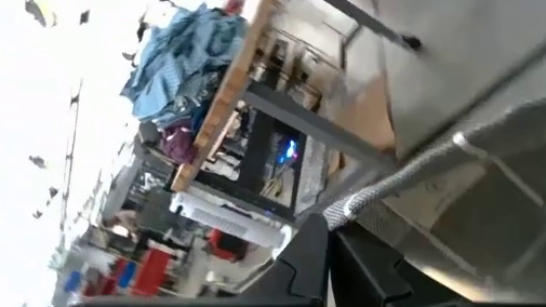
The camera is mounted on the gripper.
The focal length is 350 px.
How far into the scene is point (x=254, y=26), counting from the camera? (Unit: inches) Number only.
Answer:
50.4
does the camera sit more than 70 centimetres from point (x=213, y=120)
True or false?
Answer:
True
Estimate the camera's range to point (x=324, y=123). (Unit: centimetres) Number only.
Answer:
129.9
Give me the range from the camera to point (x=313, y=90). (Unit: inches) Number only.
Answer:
85.2
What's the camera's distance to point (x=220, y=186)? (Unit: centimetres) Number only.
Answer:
166.4
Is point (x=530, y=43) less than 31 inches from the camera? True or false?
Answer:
False
